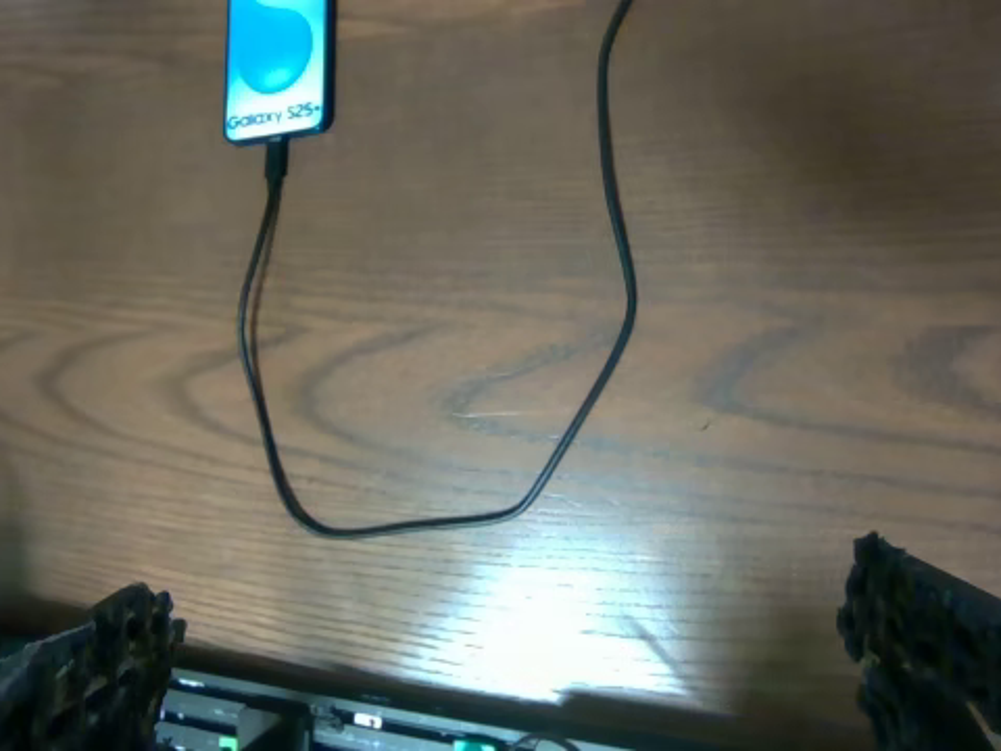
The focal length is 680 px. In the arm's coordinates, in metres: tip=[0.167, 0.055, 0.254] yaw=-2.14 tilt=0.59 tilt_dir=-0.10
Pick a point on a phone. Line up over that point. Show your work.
Phone: pixel (261, 122)
Where the gripper would land: (631, 488)
Offset right in the image ≈ -0.219 m
Offset up in the image ≈ 0.218 m
Image right, in the arm's axes = (cos(yaw), sin(yaw)) = (cos(-2.14), sin(-2.14)) = (-0.539, -0.842)
Image up, in the arm's axes = (-sin(yaw), cos(yaw)) = (0.842, -0.539)
Move = offset right × image right + offset up × image up = -0.219 × (-0.539, -0.842) + 0.218 × (0.842, -0.539) = (0.302, 0.067) m
New position = tip + move = (0.167, 0.055) + (0.302, 0.067) = (0.469, 0.122) m
Distance to move = √(0.302² + 0.067²) = 0.309 m
Lined up before moving (within 0.02 m)? 0.309 ≥ 0.02, so no
